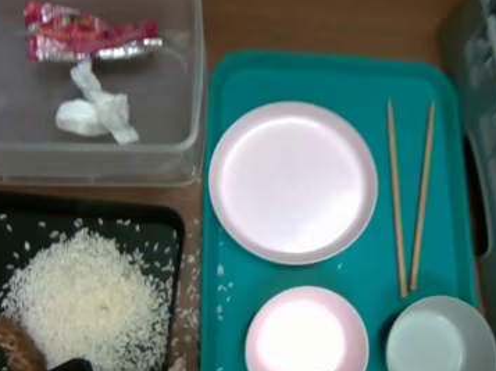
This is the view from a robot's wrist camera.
> If this image were displayed mirrored, would the small white bowl at pixel <442, 355> show up on the left or right half?
left
> If this photo were placed immediately to the right of another photo, would the small white bowl at pixel <442, 355> be closer to the join than to this photo's outer edge?
no
